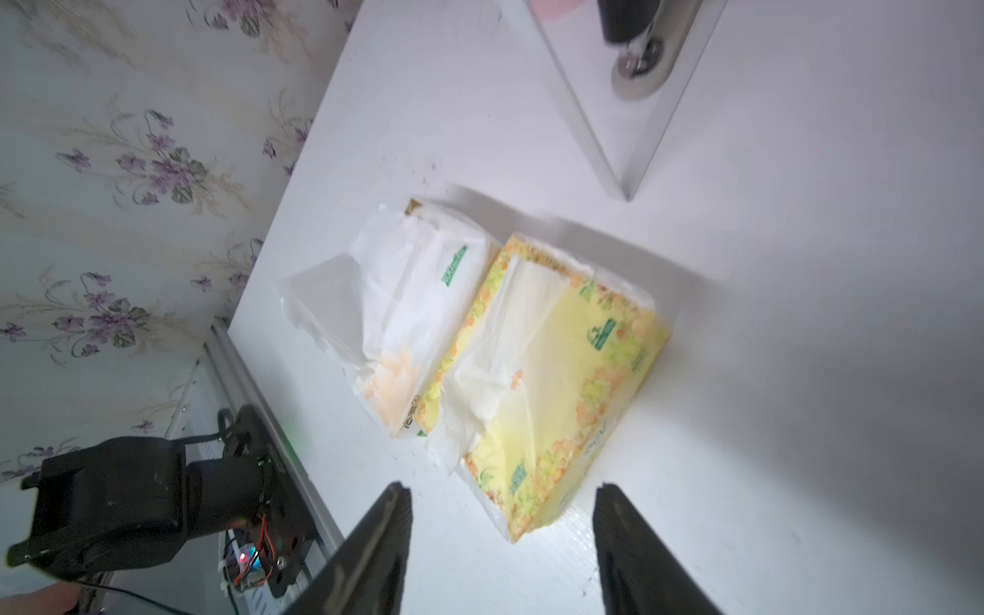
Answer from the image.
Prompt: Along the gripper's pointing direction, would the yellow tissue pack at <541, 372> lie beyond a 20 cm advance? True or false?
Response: False

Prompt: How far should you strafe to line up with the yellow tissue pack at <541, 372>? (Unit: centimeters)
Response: right by 2.2

